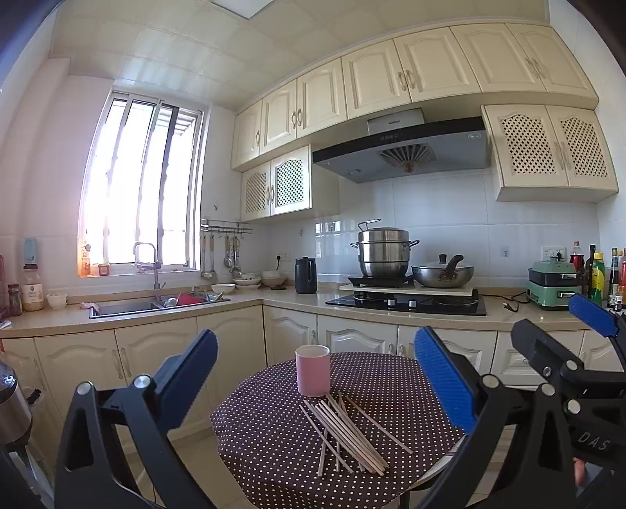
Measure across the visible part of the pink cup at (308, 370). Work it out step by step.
Real size ≈ 7.8 cm
Edges: (296, 371), (330, 370)
Size in pixels = √((330 - 296)² + (371 - 370)²) = 34 px
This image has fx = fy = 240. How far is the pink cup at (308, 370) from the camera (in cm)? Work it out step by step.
Depth = focal length · real size / size in pixels = 240 · 7.8 / 34 = 55.1 cm
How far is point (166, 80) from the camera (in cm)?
116.0
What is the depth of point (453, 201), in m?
1.238
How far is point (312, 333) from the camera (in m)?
1.178
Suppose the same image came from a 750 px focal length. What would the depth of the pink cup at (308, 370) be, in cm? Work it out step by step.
Depth = focal length · real size / size in pixels = 750 · 7.8 / 34 = 172.1 cm
